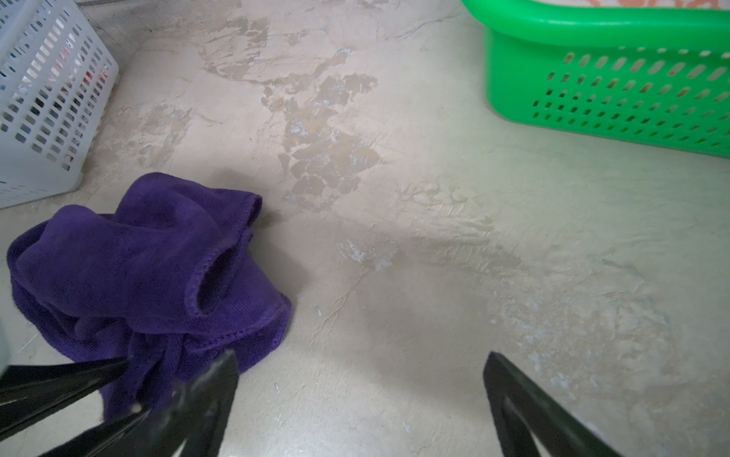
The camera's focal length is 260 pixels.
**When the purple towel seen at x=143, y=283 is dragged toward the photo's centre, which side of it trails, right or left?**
Left.

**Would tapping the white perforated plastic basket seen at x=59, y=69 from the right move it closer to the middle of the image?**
No.

